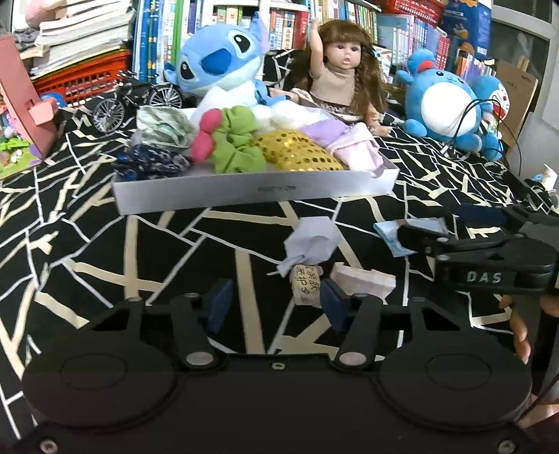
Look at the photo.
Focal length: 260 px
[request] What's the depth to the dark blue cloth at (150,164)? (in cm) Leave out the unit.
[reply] 22.3
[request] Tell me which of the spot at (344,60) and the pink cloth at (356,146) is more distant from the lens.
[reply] spot at (344,60)
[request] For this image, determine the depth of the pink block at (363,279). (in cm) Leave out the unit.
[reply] 15.4
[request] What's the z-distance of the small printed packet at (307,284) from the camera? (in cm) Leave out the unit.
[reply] 17.2
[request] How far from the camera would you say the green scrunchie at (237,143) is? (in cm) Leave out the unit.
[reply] 28.9
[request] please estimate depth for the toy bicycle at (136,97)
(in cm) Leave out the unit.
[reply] 39.0
